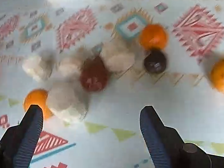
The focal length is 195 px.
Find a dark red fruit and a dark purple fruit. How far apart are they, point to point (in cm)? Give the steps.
Dark red fruit: pixel (94, 75), depth ≈ 19.2 cm
Dark purple fruit: pixel (154, 61), depth ≈ 18.6 cm
Difference in the image plane ≈ 6.2 cm
Depth difference = 19.2 - 18.6 = 0.6 cm
Total distance = √(difference in the image plane² + depth difference²) = √(6.2² + 0.6²) = 6.2 cm
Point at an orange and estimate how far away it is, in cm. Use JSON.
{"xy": [153, 36], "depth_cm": 20.1}
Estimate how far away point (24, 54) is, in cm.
30.2
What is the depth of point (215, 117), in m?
0.145
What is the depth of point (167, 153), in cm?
7.2
